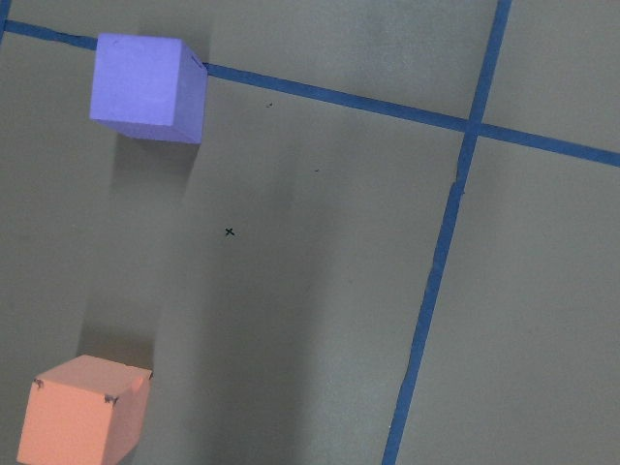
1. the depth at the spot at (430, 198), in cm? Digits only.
34.9
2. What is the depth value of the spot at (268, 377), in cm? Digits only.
35.6
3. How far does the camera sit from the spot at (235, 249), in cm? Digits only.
35.9
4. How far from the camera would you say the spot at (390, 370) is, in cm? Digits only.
35.0
